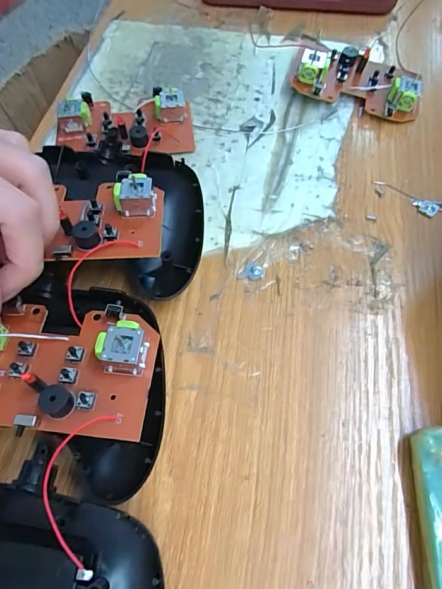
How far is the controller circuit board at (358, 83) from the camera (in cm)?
26.6
